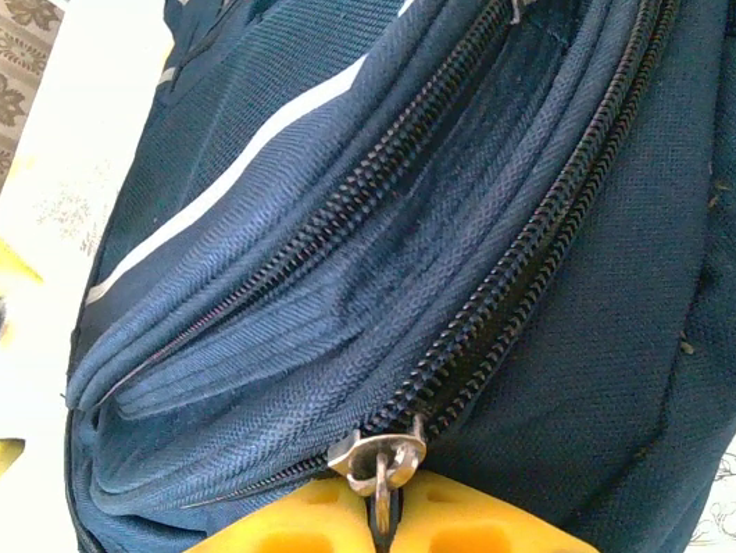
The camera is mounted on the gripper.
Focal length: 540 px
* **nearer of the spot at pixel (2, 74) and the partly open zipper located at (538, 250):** the partly open zipper located at (538, 250)
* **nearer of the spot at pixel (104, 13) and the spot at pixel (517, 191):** the spot at pixel (517, 191)
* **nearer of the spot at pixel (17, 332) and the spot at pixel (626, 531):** the spot at pixel (626, 531)
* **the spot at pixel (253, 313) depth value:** 10cm
